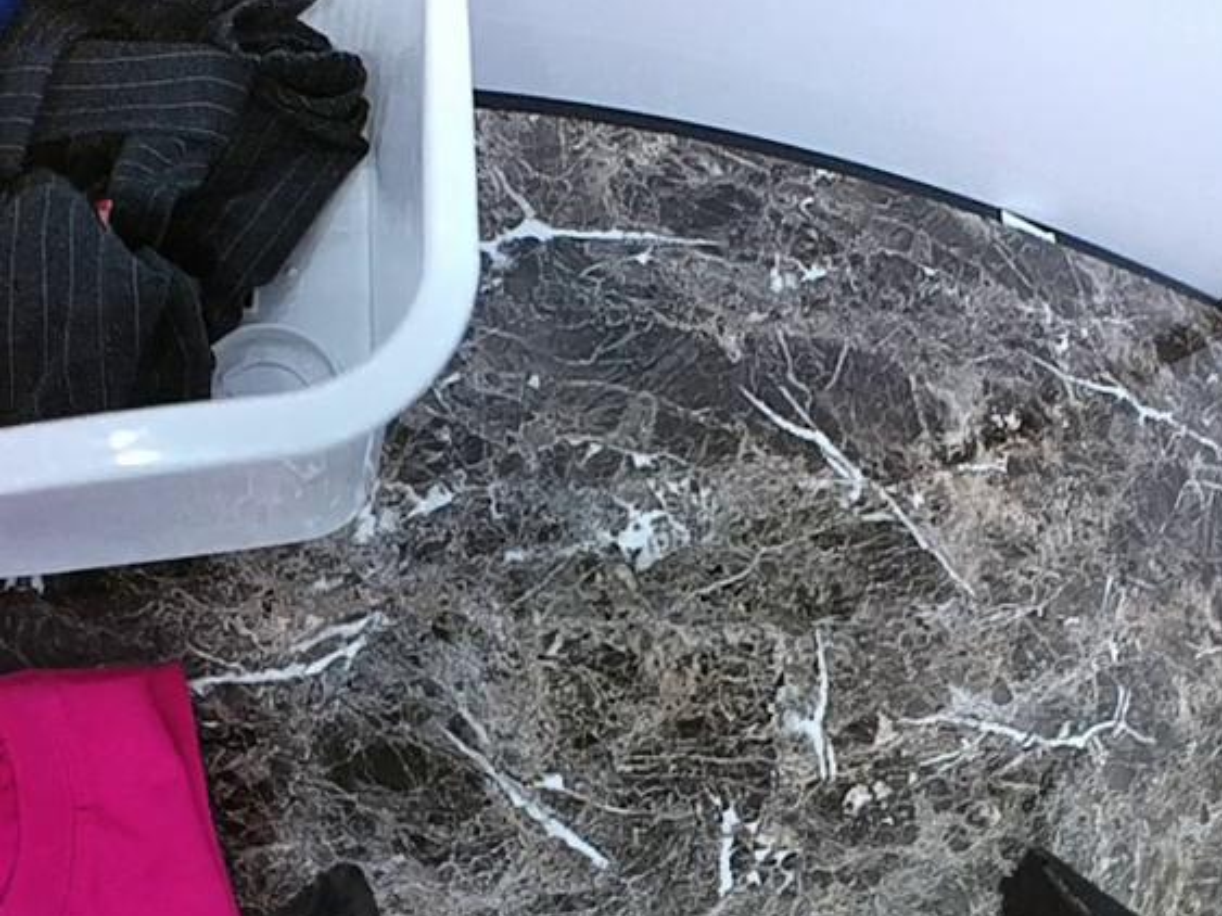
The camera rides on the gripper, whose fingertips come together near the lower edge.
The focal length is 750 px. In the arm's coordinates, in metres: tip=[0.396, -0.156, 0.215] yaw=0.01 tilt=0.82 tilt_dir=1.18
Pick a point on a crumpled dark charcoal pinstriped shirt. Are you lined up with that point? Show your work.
Crumpled dark charcoal pinstriped shirt: pixel (109, 209)
Where the gripper would land if it went straight down: (491, 809)
Error right in the image: about -0.160 m
Error up in the image: about 0.179 m
Image right, in the arm's axes = (cos(yaw), sin(yaw)) = (cos(0.01), sin(0.01)) = (1.000, 0.010)
Image up, in the arm's axes = (-sin(yaw), cos(yaw)) = (-0.010, 1.000)
Move = error right * image right + error up * image up = -0.160 * (1.000, 0.010) + 0.179 * (-0.010, 1.000) = (-0.162, 0.177) m
Goal = tip + move = (0.396, -0.156) + (-0.162, 0.177) = (0.234, 0.021) m
Length of the move = sqrt((-0.162)^2 + 0.177^2) = 0.240 m
Lined up (within 0.02 m)? 0.240 >= 0.02, so no
